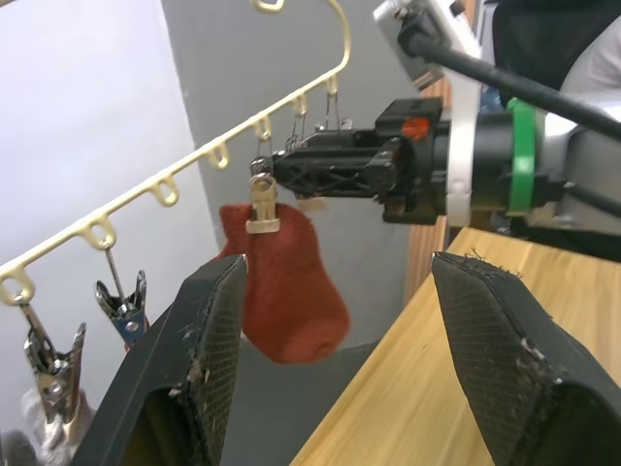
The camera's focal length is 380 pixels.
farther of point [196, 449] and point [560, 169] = point [560, 169]
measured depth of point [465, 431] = 0.297 m
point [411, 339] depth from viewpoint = 0.378 m
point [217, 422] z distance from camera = 0.070 m
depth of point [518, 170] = 0.160 m
